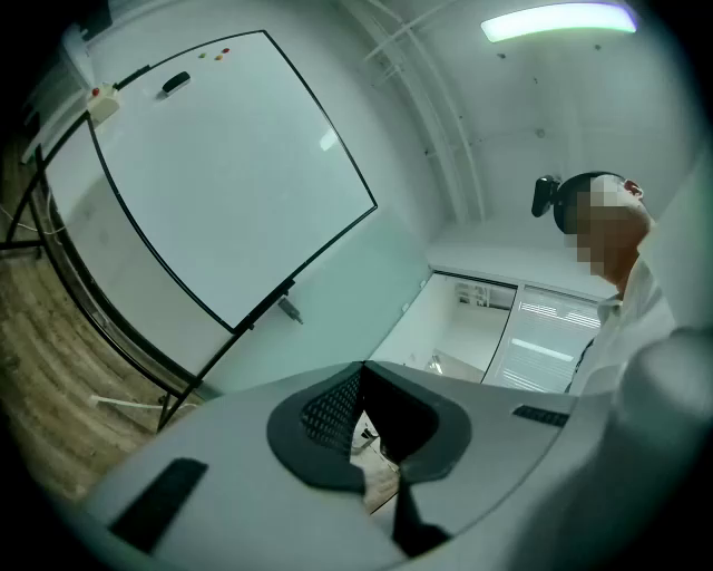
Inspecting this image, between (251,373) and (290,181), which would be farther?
(251,373)

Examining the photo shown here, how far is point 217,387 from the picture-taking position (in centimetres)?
90.7

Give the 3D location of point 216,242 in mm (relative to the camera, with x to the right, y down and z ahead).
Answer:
(-506, -140, 492)

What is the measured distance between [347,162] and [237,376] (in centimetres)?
155.7

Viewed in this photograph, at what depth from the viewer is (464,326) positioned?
7.737 ft

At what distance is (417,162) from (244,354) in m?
2.566

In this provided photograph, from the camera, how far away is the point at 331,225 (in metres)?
0.744

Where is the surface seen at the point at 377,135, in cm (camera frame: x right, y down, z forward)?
(19.4, -147.3, 137.6)

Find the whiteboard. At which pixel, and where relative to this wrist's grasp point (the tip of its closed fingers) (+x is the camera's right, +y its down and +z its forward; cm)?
[224, 168], offset (-49.0, -46.1, 33.4)

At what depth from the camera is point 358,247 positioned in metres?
1.373

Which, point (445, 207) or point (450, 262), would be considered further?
point (445, 207)

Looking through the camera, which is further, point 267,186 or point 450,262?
point 450,262

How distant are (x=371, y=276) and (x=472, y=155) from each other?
6.141 feet

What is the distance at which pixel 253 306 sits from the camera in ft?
1.995

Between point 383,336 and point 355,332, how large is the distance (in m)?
0.275

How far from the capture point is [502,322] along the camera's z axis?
2.072 m

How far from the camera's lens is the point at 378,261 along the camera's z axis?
1.463 metres

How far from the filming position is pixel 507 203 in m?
1.530
